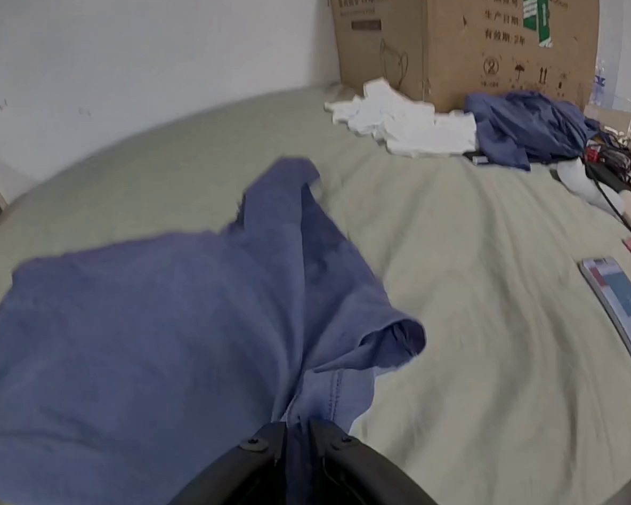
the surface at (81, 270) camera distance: 12 inches
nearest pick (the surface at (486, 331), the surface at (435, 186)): the surface at (486, 331)
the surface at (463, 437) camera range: 6 inches
